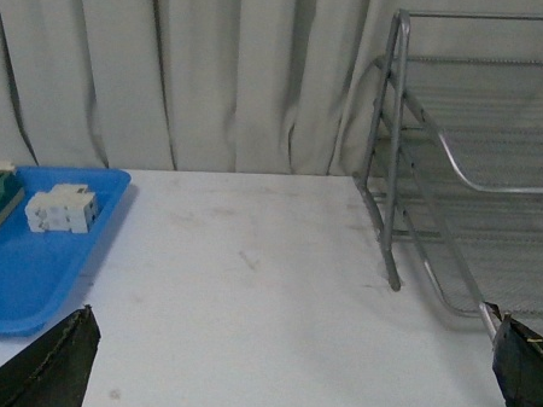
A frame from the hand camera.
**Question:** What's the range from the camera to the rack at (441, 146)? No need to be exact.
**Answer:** I'd estimate 0.42 meters.

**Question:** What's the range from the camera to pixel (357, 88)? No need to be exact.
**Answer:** I'd estimate 0.67 meters.

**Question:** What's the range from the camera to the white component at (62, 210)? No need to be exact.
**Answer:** I'd estimate 0.56 meters.

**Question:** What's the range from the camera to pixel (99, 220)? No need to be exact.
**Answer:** I'd estimate 0.57 meters.

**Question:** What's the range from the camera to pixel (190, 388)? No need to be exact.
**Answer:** I'd estimate 0.40 meters.

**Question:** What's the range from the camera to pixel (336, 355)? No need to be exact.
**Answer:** I'd estimate 0.44 meters.

